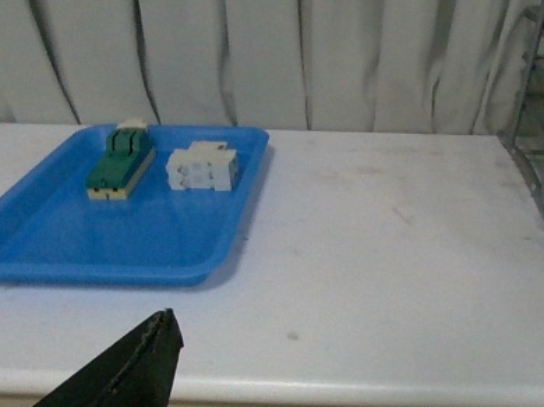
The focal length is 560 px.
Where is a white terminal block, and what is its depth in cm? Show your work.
Position in the image: (209, 163)
Edge pixels: (166, 164), (237, 166)
Size in pixels = √((237 - 166)² + (166 - 164)²) = 71 px
Real size ≈ 8.2 cm
Distance = focal length · real size / size in pixels = 560 · 8.2 / 71 = 64.7 cm
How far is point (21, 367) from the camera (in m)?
0.43
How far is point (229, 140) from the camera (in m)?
0.74
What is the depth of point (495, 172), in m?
0.72
